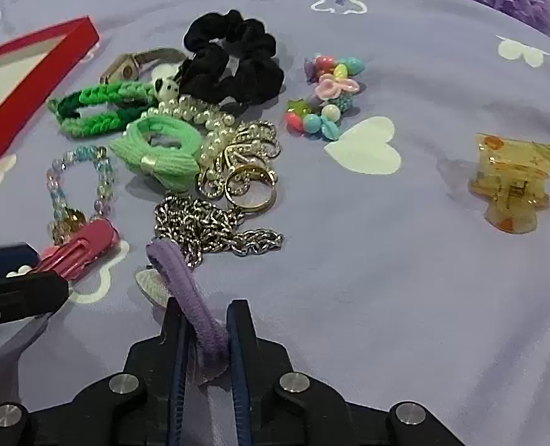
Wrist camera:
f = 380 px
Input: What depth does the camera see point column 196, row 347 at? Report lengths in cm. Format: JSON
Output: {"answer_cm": 11.5}
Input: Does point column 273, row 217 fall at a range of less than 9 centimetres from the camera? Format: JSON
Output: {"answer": false}
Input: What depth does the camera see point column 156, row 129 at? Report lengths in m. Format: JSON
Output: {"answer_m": 0.189}
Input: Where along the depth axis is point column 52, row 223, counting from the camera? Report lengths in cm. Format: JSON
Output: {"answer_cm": 18.3}
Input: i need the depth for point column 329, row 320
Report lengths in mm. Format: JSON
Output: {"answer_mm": 133}
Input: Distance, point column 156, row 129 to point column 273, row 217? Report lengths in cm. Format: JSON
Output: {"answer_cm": 7.9}
